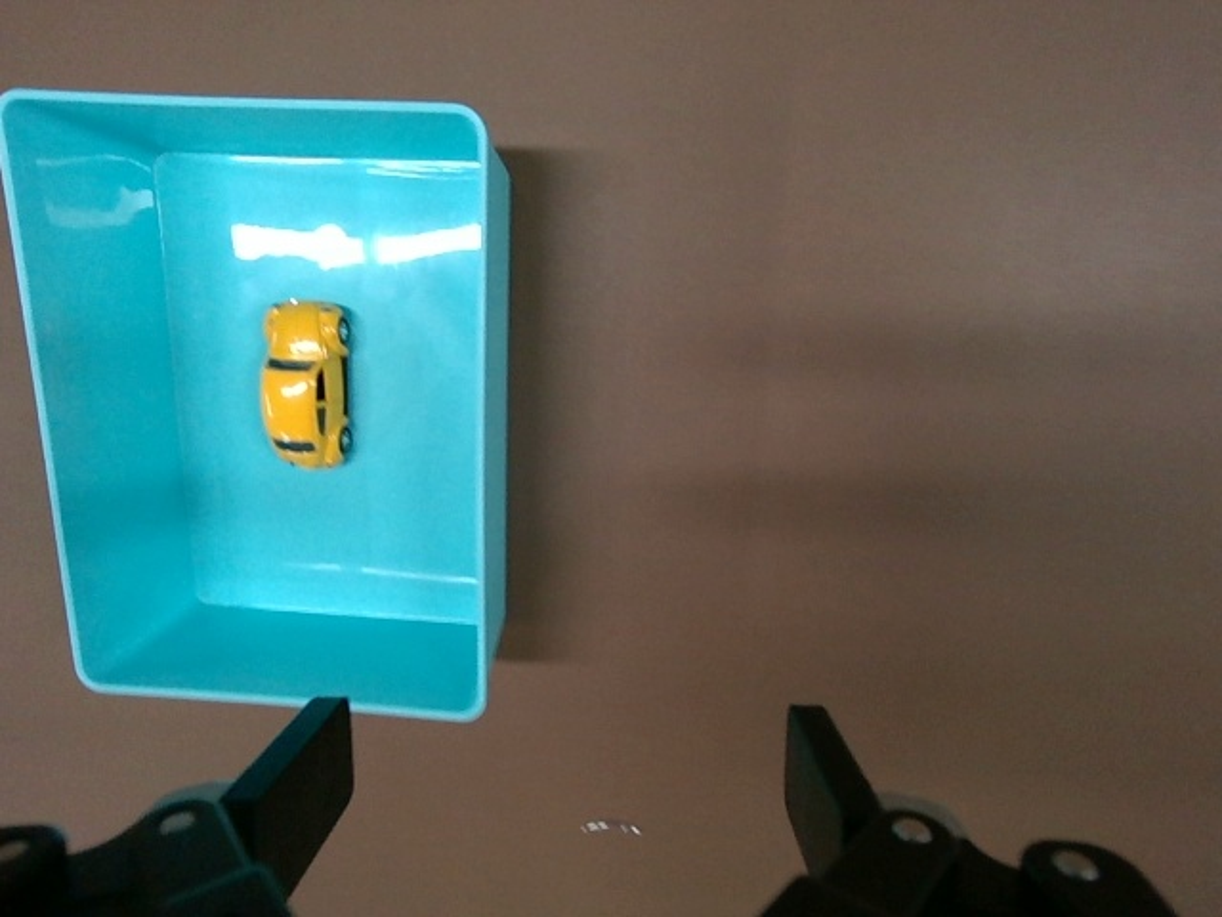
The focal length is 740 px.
Along the image's vertical axis, the smooth teal plastic bin at 231,574 is displaced from the yellow beetle car at 308,333 in this direction: down.
In order to be centred horizontally, the yellow beetle car at 308,333 would have to be shifted to the right.
